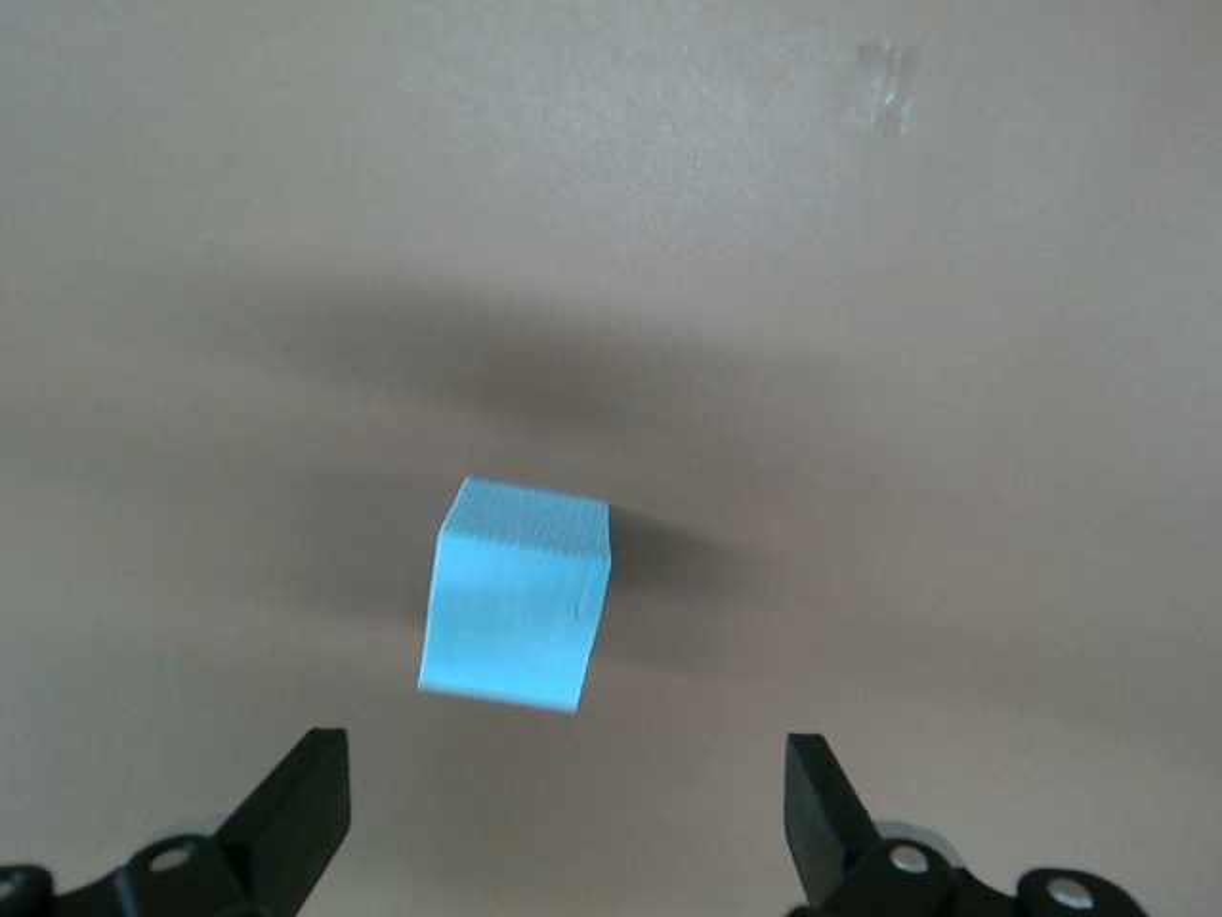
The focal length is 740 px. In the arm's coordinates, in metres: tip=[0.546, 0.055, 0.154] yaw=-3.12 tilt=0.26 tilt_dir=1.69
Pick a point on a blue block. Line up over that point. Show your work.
Blue block: at (524, 553)
Spot straight below the gripper: (578, 554)
Offset right in the image ≈ -0.018 m
Offset up in the image ≈ 0.003 m
Image right, in the arm's axes = (cos(yaw), sin(yaw)) = (cos(-3.12), sin(-3.12)) = (-1.000, -0.022)
Image up, in the arm's axes = (-sin(yaw), cos(yaw)) = (0.022, -1.000)
Move = offset right × image right + offset up × image up = -0.018 × (-1.000, -0.022) + 0.003 × (0.022, -1.000) = (0.018, -0.003) m
Target = tip + move = (0.546, 0.055) + (0.018, -0.003) = (0.564, 0.052) m
Distance to move = √(0.018² + (-0.003)²) = 0.018 m
Lined up to begin with (within 0.02 m)? 0.018 < 0.02, so yes
